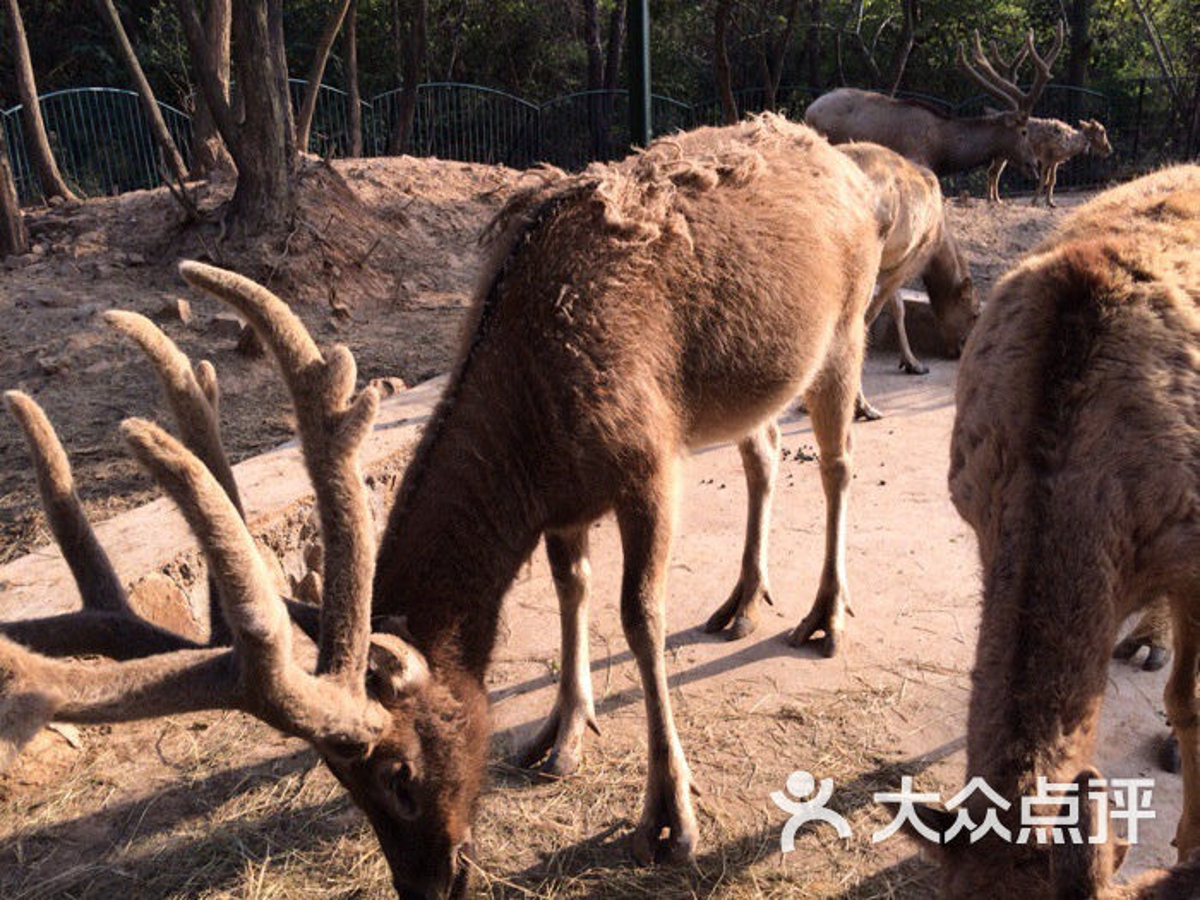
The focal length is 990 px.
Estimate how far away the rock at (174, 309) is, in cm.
739.8
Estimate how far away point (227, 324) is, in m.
7.309
